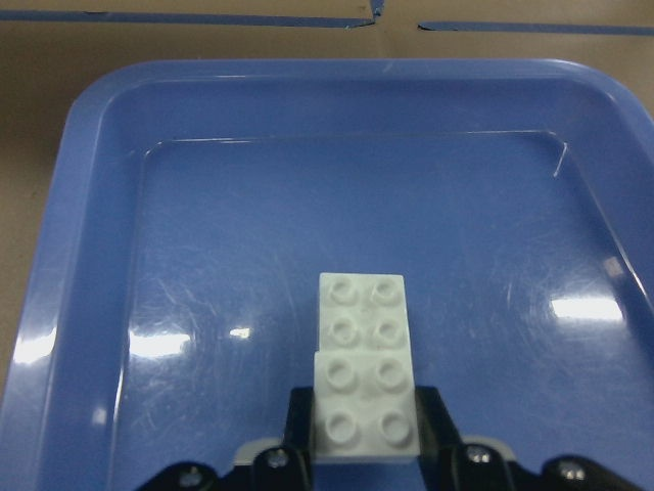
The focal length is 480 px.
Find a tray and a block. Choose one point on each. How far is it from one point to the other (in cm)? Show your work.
Tray: pixel (217, 183), depth ≈ 22.3 cm
Block: pixel (362, 360), depth ≈ 15.5 cm
Difference across the image ≈ 9.2 cm
Depth difference = 22.3 − 15.5 = 6.8 cm
Total distance = √(difference across the image² + depth difference²) = √(9.2² + 6.8²) = 11.4 cm
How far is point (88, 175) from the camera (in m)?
0.186
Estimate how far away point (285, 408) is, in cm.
17.1
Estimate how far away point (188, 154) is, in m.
0.231
